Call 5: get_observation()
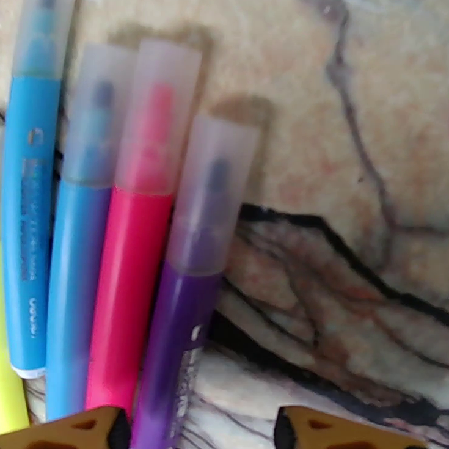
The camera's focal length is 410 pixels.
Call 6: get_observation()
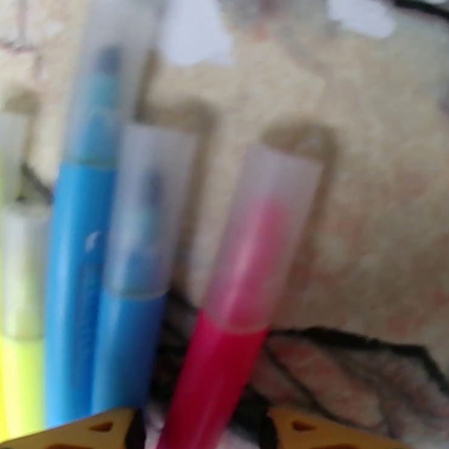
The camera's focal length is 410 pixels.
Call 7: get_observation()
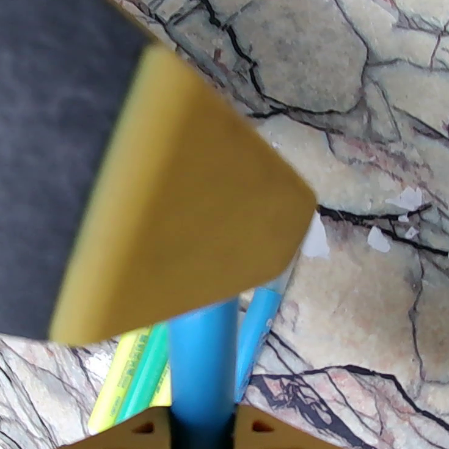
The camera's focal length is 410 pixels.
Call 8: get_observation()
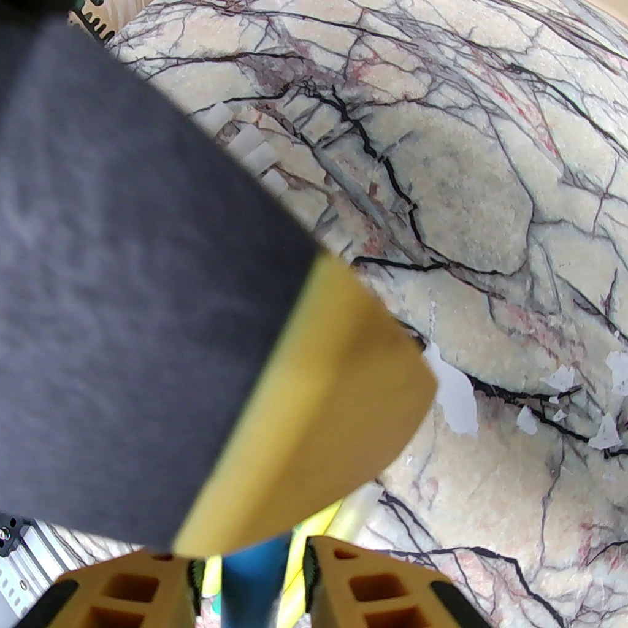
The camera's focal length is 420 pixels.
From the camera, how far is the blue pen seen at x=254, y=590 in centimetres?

8 centimetres.

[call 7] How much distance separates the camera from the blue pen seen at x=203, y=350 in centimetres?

8 centimetres.

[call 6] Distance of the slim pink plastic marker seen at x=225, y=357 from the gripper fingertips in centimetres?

2 centimetres.

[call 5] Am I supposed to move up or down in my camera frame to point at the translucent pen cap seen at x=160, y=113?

Up.

